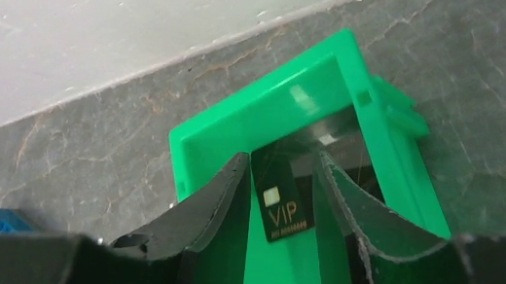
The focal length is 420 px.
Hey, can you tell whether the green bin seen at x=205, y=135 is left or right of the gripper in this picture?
left
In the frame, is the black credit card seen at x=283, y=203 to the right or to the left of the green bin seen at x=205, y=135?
right
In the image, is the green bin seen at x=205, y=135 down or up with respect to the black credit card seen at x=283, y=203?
up
